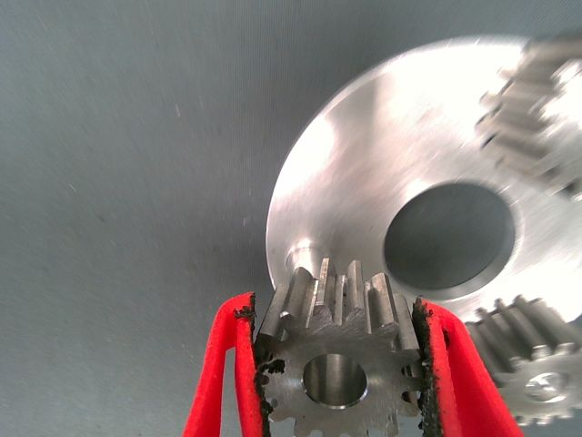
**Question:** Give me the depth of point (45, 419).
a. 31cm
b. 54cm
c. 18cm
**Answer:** c

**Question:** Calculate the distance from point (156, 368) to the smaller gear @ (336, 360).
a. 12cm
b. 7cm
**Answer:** a

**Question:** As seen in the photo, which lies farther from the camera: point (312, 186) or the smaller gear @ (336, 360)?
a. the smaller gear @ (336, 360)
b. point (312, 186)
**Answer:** b

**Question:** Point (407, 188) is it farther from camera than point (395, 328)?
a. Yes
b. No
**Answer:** a

